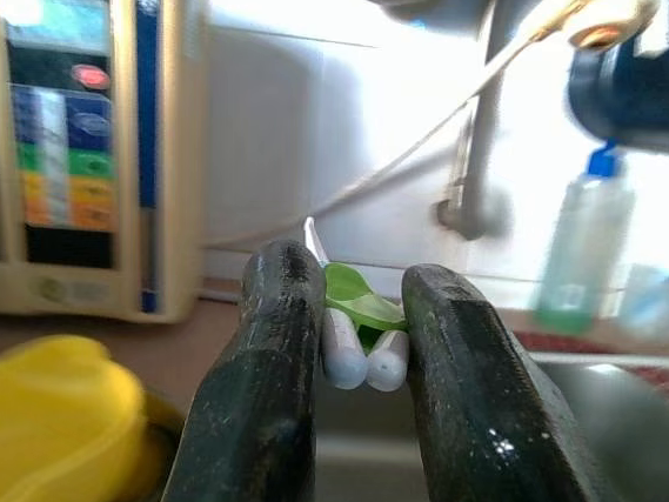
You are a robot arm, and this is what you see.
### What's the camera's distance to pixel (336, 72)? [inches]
I'd say 20 in.

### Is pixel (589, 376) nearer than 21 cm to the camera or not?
no

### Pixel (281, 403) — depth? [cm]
Somewhere near 6 cm.

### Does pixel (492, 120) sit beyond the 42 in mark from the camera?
no

